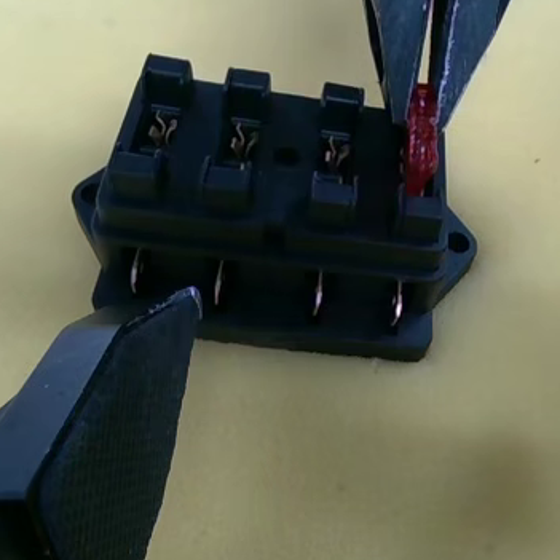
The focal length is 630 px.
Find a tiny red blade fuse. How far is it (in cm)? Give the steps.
Pixel: (421, 147)
Endpoints: (421, 85), (421, 195)
Size in pixels = 195 - 85 = 110 px
Physical size ~ 1.9 cm
Depth = focal length * physical size / size in pixels = 630 * 1.9 / 110 = 10.9 cm
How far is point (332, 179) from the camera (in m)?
0.113
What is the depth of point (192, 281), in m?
0.120
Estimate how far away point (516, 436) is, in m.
0.117
